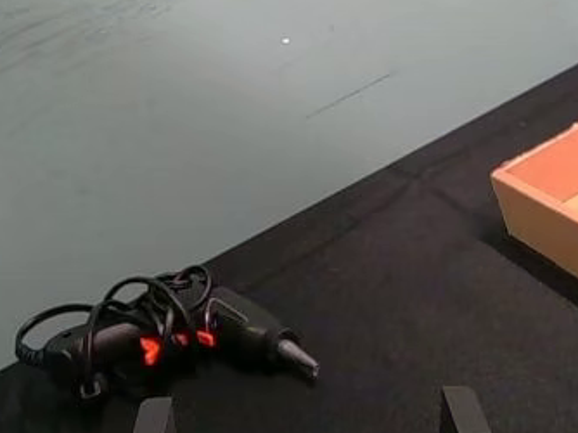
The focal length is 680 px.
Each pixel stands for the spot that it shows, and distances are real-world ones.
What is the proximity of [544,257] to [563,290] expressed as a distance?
0.028 meters

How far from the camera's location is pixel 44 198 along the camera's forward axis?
0.694 meters

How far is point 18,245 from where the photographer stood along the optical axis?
0.705 metres

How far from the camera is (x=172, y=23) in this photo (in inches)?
26.15

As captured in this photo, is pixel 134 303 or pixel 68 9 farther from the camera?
pixel 68 9

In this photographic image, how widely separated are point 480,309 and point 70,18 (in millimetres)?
483

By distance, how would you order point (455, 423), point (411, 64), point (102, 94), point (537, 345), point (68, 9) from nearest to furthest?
point (455, 423) → point (537, 345) → point (68, 9) → point (102, 94) → point (411, 64)

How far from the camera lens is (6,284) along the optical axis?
0.718 meters

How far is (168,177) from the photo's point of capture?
0.727 meters

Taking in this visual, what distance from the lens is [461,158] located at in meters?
0.457

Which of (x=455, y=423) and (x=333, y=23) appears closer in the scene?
(x=455, y=423)

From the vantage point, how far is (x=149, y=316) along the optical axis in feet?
1.223

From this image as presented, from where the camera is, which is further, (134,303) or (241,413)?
(134,303)

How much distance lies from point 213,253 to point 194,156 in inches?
4.70

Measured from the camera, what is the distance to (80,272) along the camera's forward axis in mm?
739

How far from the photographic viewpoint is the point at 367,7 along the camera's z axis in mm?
722

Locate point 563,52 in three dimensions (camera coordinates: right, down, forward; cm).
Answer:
(33.8, -20.2, 82.6)

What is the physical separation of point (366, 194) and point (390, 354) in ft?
0.495

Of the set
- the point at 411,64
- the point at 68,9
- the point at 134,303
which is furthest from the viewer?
the point at 411,64

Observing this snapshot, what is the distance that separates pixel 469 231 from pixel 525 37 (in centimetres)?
49.8

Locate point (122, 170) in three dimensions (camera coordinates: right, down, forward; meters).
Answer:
(-0.174, -0.048, 0.708)

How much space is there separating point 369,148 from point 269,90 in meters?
0.143

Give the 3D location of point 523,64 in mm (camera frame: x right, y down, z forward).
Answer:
(284, -184, 814)
